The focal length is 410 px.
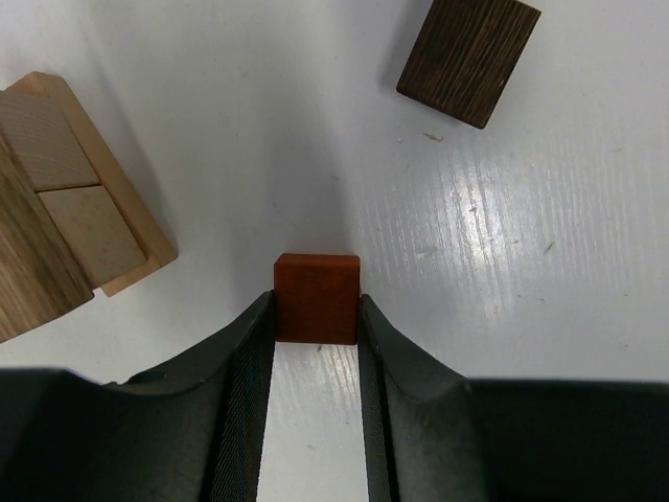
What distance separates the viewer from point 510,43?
0.115 m

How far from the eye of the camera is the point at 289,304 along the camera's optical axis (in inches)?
5.48

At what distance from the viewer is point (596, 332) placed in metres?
0.154

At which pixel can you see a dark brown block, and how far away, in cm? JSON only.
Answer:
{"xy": [467, 58], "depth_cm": 11.7}

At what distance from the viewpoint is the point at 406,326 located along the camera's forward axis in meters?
0.157

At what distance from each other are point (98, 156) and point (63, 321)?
0.073 metres

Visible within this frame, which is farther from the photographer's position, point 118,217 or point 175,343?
point 175,343

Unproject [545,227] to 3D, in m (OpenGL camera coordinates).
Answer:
(0.076, 0.009, -0.145)

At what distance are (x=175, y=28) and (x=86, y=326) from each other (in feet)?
0.391

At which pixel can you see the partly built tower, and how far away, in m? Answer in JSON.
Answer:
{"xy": [63, 220], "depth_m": 0.113}

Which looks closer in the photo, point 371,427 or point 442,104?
point 371,427

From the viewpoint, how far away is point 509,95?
0.135 m

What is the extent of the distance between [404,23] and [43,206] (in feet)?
0.394

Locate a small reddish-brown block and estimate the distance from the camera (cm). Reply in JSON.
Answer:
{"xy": [317, 298], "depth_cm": 13.8}

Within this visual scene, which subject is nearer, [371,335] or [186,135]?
[371,335]

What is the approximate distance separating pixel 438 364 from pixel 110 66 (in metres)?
0.143

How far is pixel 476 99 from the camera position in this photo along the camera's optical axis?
0.120 meters

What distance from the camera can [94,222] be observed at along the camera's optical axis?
0.409 feet

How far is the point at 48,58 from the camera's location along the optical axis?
140 mm

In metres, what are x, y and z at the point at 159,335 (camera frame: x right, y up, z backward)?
(-0.070, -0.033, -0.164)
